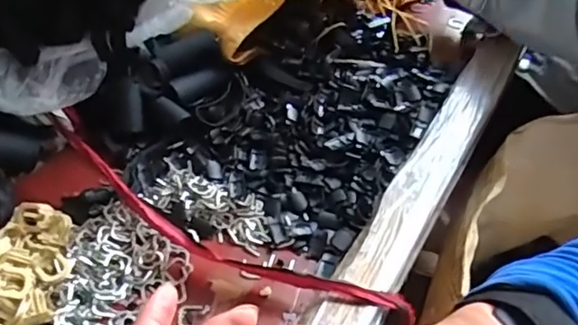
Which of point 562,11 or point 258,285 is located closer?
point 258,285

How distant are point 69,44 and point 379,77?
30.7 cm

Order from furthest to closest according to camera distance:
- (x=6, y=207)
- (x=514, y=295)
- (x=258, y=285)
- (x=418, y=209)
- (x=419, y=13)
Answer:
(x=419, y=13) → (x=418, y=209) → (x=258, y=285) → (x=6, y=207) → (x=514, y=295)

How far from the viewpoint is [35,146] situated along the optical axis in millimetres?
484

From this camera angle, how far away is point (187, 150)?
0.52 meters

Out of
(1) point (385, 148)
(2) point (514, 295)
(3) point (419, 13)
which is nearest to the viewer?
(2) point (514, 295)

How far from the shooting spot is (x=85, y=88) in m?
0.50

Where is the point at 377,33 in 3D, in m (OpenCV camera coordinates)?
(0.099, -0.144, 0.654)

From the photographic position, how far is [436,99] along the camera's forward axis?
0.61 m

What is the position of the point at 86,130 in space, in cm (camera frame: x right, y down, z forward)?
(-18.5, -2.9, 52.4)

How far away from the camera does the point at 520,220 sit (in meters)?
0.73

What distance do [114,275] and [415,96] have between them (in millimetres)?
352

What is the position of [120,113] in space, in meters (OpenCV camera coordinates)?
(-0.153, -0.044, 0.524)

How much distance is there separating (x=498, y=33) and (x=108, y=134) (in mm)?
456

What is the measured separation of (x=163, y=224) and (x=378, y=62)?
1.046 ft

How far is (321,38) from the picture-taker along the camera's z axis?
0.63m

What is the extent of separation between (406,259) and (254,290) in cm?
12.1

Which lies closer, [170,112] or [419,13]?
[170,112]

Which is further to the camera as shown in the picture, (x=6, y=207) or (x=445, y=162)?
(x=445, y=162)

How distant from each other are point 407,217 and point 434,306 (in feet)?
0.48

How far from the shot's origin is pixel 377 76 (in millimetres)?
618

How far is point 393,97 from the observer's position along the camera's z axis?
602mm

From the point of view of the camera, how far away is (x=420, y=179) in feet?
1.71
